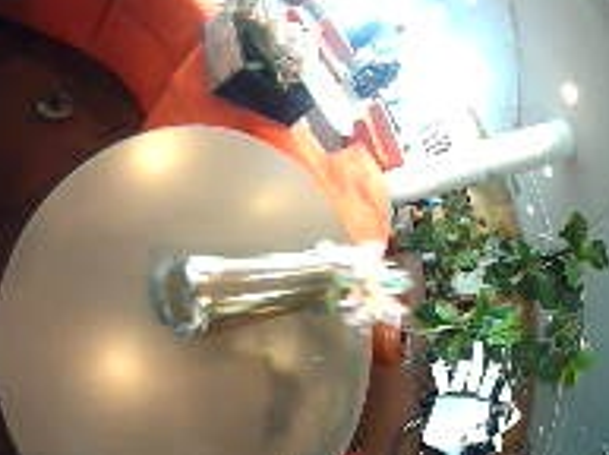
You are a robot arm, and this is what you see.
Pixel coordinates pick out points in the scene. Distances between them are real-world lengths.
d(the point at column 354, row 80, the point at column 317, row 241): 593 cm
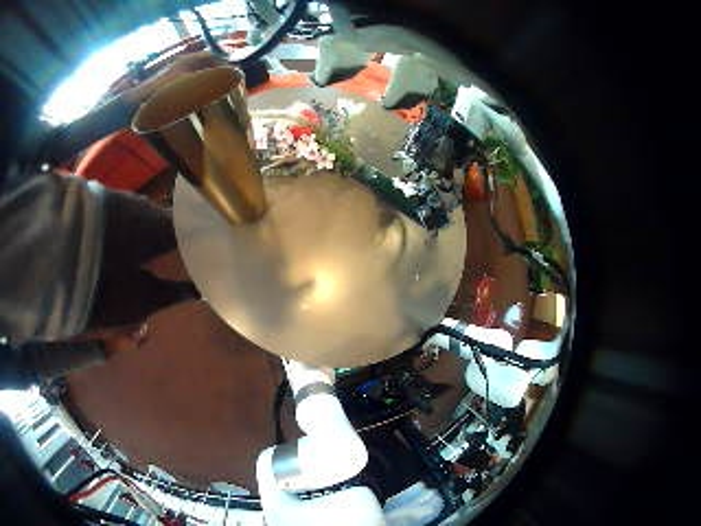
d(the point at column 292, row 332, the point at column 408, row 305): 31 cm
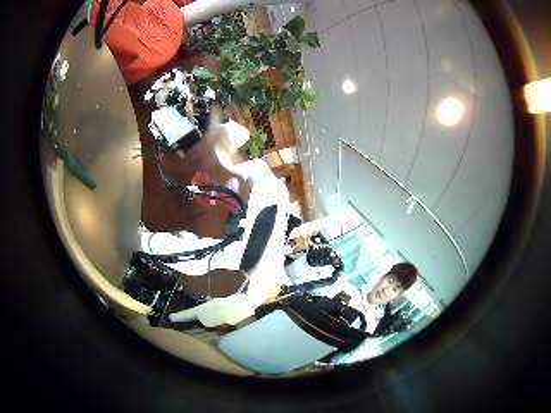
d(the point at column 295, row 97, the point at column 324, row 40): 182 cm
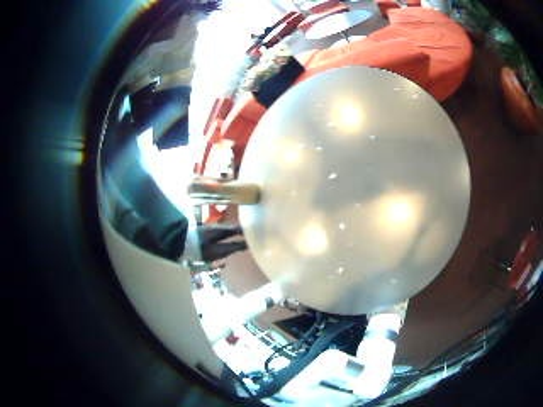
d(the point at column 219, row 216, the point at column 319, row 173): 293 cm
